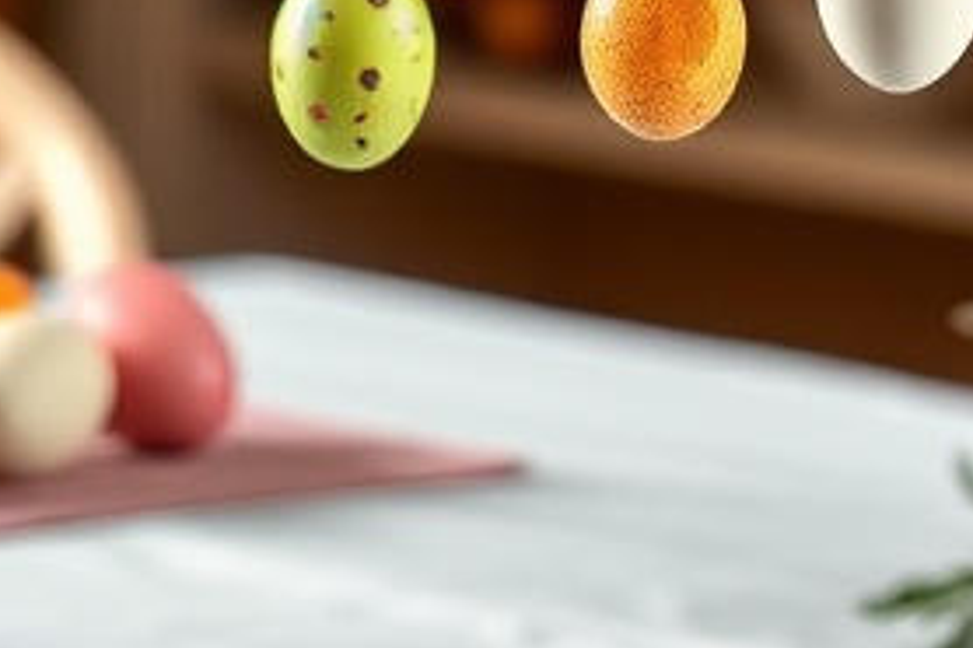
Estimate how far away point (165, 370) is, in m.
2.776
